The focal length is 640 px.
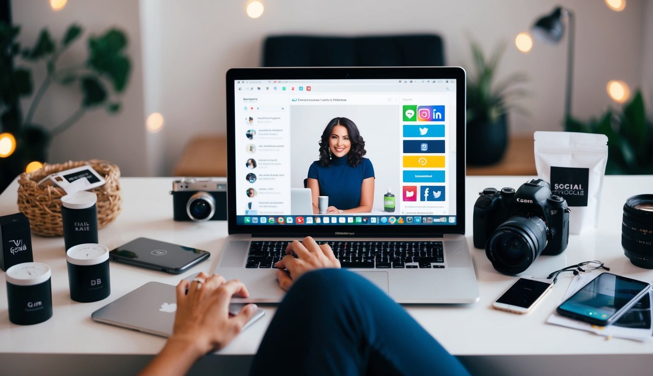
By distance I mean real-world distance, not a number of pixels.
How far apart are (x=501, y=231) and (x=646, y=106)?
2375 millimetres

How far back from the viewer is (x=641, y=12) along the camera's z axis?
3.16 m

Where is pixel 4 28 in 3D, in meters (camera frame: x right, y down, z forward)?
(-1.43, -0.71, 2.82)

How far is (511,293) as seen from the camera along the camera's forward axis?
3.50 feet

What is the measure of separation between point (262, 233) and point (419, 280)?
34cm

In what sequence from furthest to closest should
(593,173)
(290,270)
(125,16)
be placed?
(125,16)
(593,173)
(290,270)

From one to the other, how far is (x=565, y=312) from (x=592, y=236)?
0.40m

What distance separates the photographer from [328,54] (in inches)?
121

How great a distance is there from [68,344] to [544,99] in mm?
2880

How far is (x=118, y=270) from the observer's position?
1.19 meters

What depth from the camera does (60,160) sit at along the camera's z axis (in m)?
3.23

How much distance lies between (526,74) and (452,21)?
47 cm

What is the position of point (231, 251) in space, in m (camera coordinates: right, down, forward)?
(-0.18, 0.12, 1.20)

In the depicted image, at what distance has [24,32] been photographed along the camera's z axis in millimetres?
3016

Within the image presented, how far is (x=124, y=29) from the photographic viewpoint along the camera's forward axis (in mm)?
2992

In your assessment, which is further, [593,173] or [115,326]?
[593,173]

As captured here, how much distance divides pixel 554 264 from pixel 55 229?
3.28 ft

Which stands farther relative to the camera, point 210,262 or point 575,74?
point 575,74

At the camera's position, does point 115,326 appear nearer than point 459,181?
Yes

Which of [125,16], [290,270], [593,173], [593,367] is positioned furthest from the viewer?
[125,16]

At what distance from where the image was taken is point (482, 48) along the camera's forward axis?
3.22 metres

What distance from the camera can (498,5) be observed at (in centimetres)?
317

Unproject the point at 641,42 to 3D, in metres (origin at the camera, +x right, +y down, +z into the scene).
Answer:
(1.59, -0.73, 3.20)
